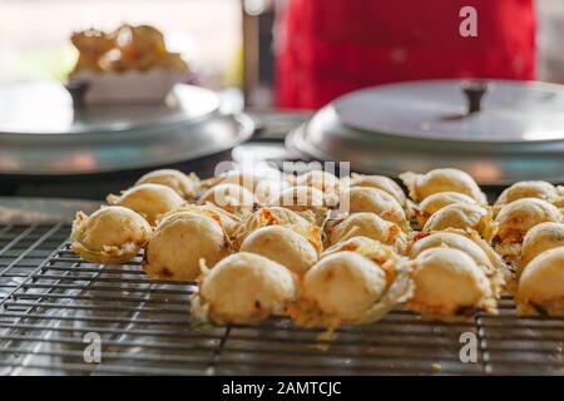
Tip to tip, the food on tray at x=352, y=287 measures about 0.053 metres.
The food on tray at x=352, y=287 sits 0.512 metres from the camera.
